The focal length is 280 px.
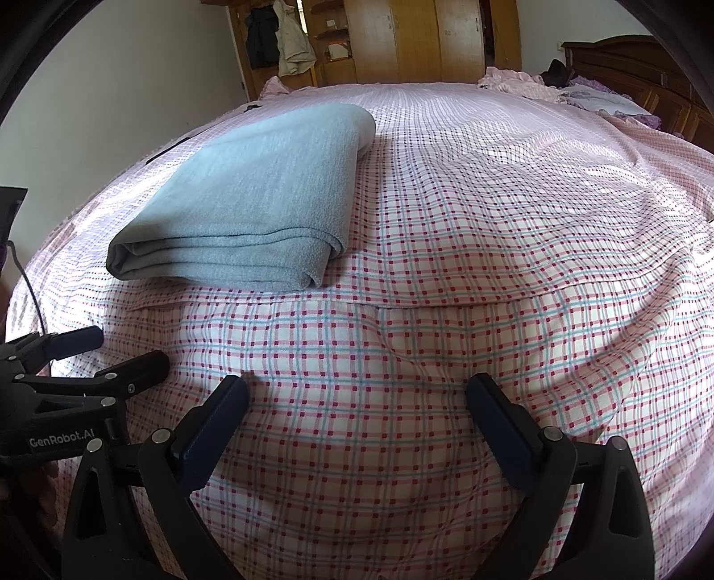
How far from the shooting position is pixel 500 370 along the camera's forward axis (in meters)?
0.10

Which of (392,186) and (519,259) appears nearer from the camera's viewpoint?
(519,259)

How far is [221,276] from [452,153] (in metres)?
0.21

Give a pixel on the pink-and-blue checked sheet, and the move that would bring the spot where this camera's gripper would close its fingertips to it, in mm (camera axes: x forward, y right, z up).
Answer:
[491, 222], offset (8, 76, 79)

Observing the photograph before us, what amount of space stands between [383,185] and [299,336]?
0.12m

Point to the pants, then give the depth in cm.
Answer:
[263, 188], 12.9 cm

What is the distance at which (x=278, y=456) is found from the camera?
87 millimetres

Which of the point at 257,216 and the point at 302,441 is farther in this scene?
the point at 257,216

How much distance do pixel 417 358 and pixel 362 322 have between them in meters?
0.03

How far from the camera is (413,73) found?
180.5 centimetres

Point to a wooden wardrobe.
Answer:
[414,40]

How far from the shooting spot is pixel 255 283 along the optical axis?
0.391 ft

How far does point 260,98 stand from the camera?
1200mm

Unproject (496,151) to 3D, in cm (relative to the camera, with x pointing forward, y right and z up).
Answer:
(20.7, 13.4, 13.9)

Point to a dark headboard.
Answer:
[633,67]

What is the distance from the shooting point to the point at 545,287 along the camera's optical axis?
10.8 cm

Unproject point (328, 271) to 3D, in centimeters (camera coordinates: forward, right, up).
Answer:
(12.6, -1.1, 1.3)

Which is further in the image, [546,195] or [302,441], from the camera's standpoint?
[546,195]

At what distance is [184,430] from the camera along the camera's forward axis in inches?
2.51

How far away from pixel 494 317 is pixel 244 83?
3.75 metres

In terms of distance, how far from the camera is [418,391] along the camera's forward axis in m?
0.10
